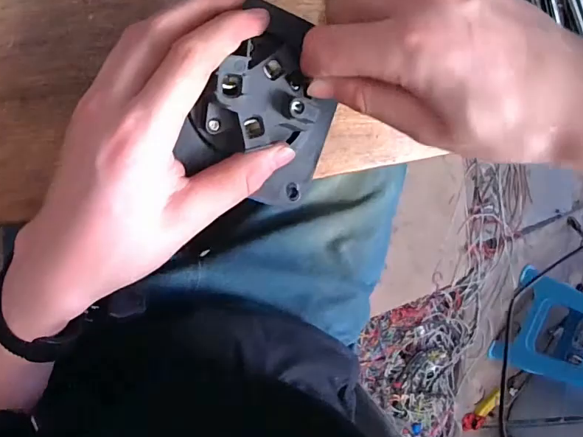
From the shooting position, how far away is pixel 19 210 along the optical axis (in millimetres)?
273

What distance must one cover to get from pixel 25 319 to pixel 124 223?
94mm

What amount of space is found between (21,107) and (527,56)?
29.9cm

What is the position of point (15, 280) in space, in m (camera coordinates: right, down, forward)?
(-0.158, 0.041, 0.225)

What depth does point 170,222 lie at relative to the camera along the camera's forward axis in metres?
0.213

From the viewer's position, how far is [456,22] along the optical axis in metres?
0.165

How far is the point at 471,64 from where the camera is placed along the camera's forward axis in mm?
167

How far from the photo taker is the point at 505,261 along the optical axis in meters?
1.453

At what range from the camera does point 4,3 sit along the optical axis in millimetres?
233

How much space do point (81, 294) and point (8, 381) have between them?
143 millimetres

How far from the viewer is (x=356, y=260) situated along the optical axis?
0.582 m

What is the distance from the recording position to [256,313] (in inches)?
18.62

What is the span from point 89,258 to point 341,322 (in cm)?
41.6

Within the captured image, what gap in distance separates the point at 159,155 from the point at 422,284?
49.10 inches

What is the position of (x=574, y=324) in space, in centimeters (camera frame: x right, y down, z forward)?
(122.1, 48.8, 162.6)

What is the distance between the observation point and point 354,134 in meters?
0.365

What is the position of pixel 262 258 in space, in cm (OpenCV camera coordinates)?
(-3.4, 4.9, 54.6)
